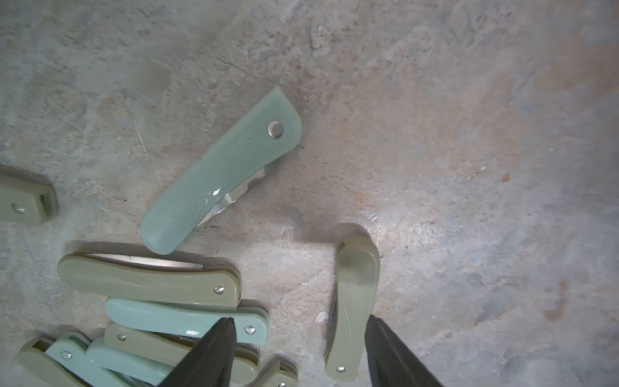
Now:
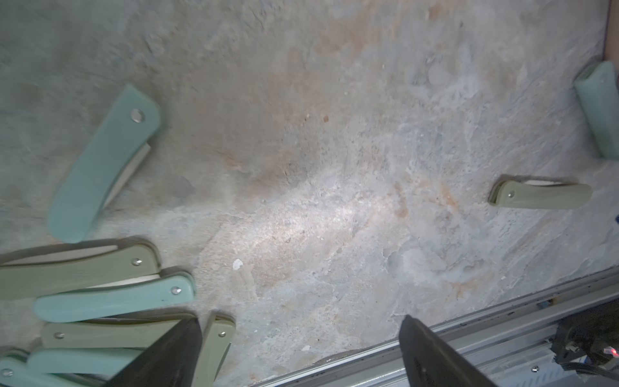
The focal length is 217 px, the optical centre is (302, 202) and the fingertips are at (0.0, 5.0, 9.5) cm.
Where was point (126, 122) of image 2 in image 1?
[260, 134]
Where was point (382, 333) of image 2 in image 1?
out of view
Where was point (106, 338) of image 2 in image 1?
[165, 354]
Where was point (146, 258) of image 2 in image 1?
[230, 289]
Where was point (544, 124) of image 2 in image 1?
out of view
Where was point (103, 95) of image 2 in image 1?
[238, 94]
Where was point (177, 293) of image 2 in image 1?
[251, 333]
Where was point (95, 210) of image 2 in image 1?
[192, 226]
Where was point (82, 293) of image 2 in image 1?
[155, 305]
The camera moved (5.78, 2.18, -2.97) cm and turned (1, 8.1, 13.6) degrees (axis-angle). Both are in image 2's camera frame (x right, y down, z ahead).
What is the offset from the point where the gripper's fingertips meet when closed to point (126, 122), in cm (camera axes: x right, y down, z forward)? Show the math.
Same point in image 1: (260, 134)
Lens distortion: small
Without the rotation = (260, 134) rotated by (-1, -8.1, -13.6) degrees = (212, 151)
Parallax in x = 212 − 126 = 86 px
Pixels from centre = 212 − 302 = -90 px
Depth = (focal length × move right − pixels from centre × move ahead) ÷ parallax = (217 × 5.78 − (-90) × (-2.97)) ÷ 86 = (1254.26 − 267.3) ÷ 86 = 986.96 ÷ 86 = 11.5 cm
Right of the camera ≈ -9.3 cm
Down from the camera ≈ -3.9 cm
Offset = (right, down, depth) − fingertips = (-9.3, -3.9, 11.5) − (0.0, 5.0, 9.5) = (-9.3, -8.9, 2.0) cm
Between the fingers? no
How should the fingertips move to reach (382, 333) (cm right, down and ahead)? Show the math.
Same point in image 1: out of view, so can't triangulate
Estimated depth ≈ 22.0 cm
Right of the camera ≈ 8.1 cm
Down from the camera ≈ 12.5 cm
Offset = (right, down, depth) − fingertips = (8.1, 12.5, 22.0) − (0.0, 5.0, 9.5) = (8.1, 7.5, 12.5) cm
Between the fingers? no
